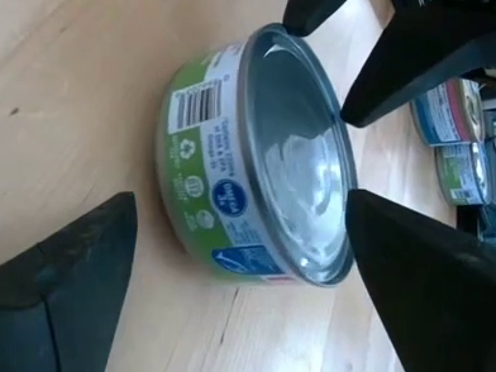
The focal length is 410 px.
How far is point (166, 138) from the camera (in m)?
0.13
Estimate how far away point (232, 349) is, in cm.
14.4
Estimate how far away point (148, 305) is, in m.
0.12
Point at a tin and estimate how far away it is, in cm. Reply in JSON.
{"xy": [235, 171], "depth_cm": 11.5}
